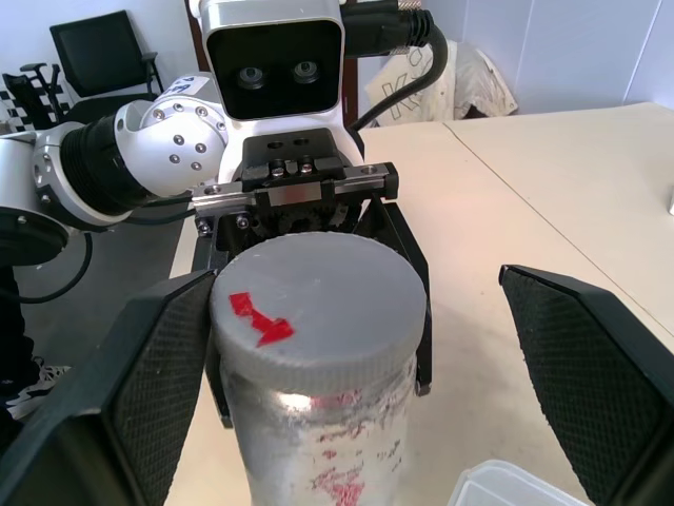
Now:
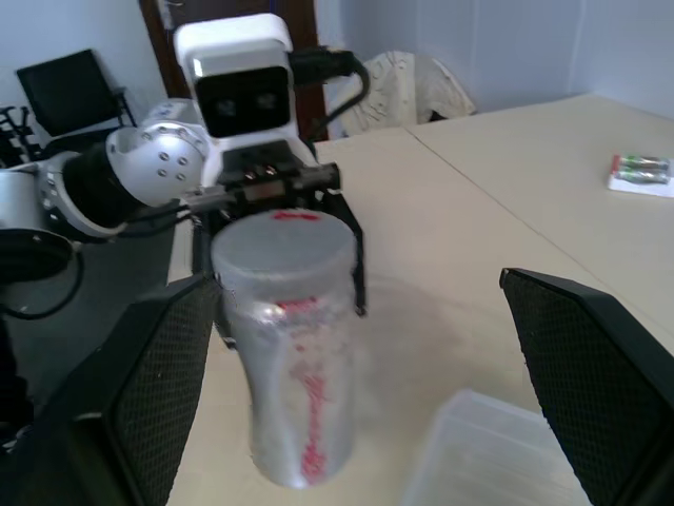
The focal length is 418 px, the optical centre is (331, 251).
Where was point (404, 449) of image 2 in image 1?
out of view
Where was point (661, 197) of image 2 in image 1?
out of view
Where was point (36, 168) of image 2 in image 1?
[34, 138]
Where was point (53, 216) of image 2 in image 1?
[44, 196]
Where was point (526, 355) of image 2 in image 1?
on the gripper
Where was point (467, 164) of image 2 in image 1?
[508, 170]
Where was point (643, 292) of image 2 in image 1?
out of view
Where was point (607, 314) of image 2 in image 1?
on the gripper
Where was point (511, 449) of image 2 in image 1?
out of view
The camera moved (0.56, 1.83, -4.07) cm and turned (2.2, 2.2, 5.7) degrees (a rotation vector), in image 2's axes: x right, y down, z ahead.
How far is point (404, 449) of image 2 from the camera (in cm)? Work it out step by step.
Match in image 1: out of view, so can't triangulate
Depth ≈ 26.3 cm
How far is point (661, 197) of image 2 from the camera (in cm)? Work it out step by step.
Match in image 1: out of view, so can't triangulate
Depth ≈ 50.2 cm
